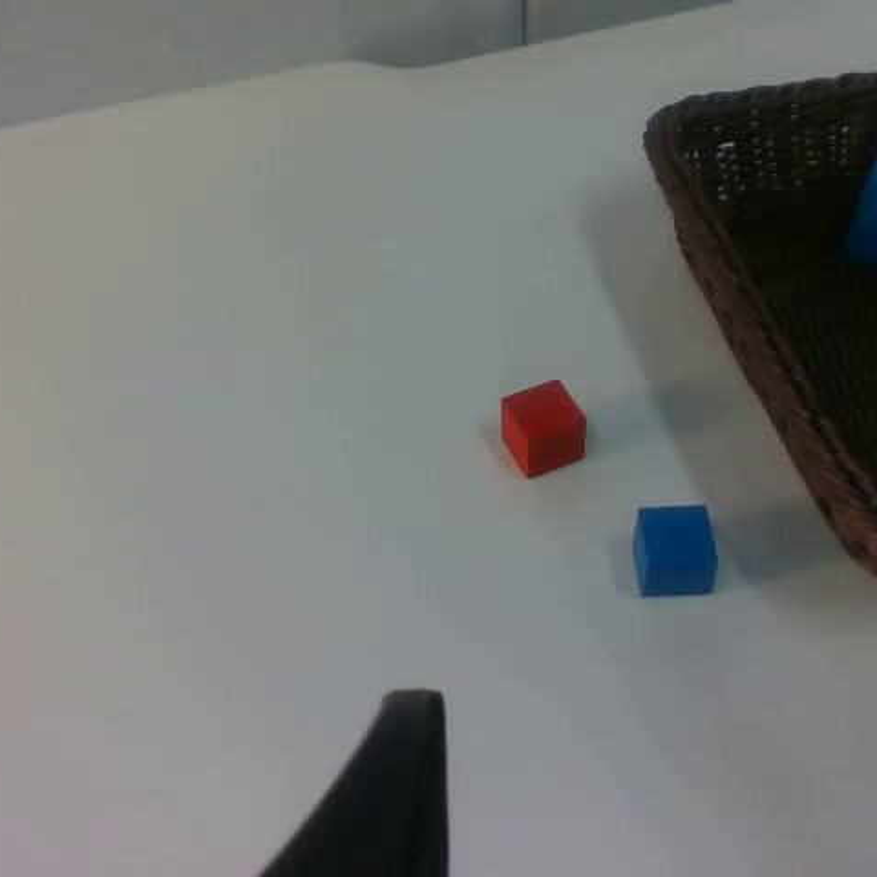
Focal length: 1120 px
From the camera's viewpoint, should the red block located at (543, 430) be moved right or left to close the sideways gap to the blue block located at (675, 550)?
Right.

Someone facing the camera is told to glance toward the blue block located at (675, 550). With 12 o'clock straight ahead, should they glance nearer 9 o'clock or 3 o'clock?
9 o'clock.

